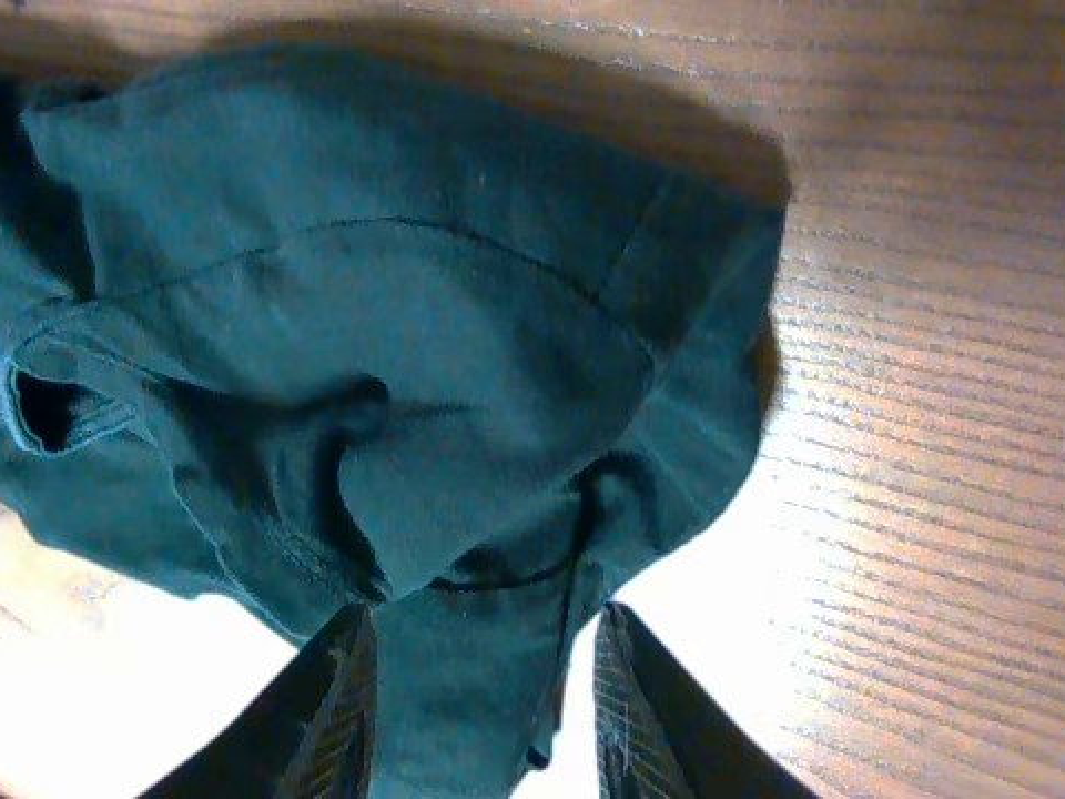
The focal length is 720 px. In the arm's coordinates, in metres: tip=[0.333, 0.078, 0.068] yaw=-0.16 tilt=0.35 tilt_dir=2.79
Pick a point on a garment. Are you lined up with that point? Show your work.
Garment: at (307, 322)
Going straight down, the gripper lands at: (587, 468)
Gap right in the picture ≈ -0.055 m
Gap up in the picture ≈ 0.029 m
Picture right, in the arm's axes = (cos(yaw), sin(yaw)) = (cos(-0.16), sin(-0.16)) = (0.987, -0.159)
Picture up, in the arm's axes = (-sin(yaw), cos(yaw)) = (0.159, 0.987)
Move = gap right × picture right + gap up × picture up = -0.055 × (0.987, -0.159) + 0.029 × (0.159, 0.987) = (-0.050, 0.037) m
Target = tip + move = (0.333, 0.078) + (-0.050, 0.037) = (0.283, 0.115) m
Distance to move = √((-0.050)² + 0.037²) = 0.062 m
Lined up (within 0.02 m)? 0.062 ≥ 0.02, so no
